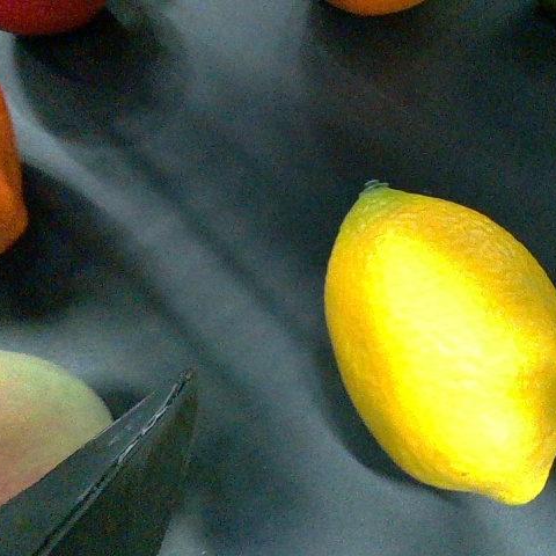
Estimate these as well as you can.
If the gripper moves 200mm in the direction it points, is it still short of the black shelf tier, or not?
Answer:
no
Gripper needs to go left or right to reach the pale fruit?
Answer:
left
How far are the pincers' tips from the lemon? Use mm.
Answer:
19mm
